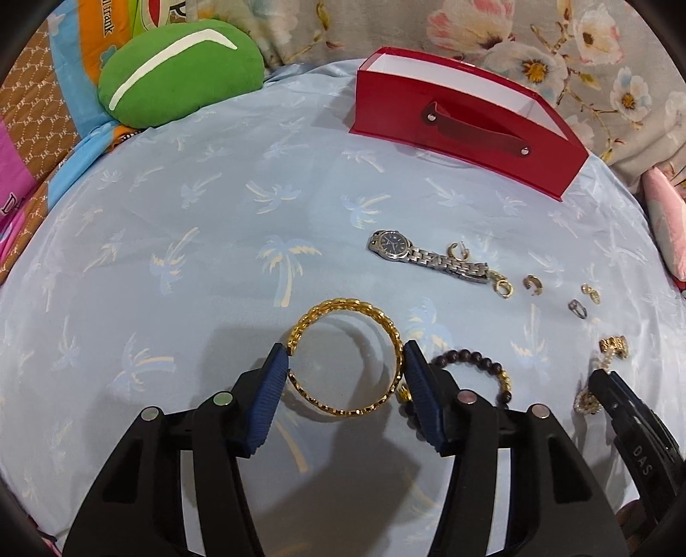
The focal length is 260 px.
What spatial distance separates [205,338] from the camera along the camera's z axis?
0.442ft

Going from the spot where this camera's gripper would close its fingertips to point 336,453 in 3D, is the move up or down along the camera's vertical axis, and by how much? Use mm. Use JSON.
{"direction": "down", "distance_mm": 49}

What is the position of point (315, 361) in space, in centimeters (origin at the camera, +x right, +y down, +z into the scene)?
(-1.4, 4.4, 13.3)

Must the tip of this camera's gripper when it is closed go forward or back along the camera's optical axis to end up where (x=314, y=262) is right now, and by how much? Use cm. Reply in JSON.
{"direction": "forward", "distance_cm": 4.0}

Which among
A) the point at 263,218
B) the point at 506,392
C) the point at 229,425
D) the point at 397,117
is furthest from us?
the point at 397,117

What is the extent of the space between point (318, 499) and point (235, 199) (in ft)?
0.729

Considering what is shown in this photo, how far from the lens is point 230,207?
0.200 m

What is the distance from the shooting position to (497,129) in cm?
24.1

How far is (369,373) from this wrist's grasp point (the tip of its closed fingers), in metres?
0.021

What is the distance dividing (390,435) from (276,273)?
11.7cm

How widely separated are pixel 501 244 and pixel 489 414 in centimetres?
17.9

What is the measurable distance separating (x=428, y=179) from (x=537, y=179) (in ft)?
0.599

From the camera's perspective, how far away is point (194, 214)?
7.60 inches

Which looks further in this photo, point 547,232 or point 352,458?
point 547,232

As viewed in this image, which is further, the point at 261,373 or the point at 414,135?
the point at 414,135

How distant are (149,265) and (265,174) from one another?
0.444ft

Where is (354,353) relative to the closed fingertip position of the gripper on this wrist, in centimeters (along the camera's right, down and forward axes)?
(0.6, 0.6, 0.7)

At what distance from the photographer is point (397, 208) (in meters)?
0.213

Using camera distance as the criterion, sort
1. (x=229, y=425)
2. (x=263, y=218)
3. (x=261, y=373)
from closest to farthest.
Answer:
1. (x=229, y=425)
2. (x=261, y=373)
3. (x=263, y=218)

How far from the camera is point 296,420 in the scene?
0.377 feet

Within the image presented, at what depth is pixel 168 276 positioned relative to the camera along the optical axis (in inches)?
6.14

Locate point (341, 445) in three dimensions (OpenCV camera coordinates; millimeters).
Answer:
(-1, 81, 109)

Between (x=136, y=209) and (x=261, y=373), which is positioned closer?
(x=261, y=373)

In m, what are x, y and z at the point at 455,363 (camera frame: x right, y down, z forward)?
(0.065, 0.050, 0.137)

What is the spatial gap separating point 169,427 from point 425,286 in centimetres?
15.8

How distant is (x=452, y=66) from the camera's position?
348 millimetres

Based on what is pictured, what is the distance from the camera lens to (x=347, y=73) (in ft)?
1.391
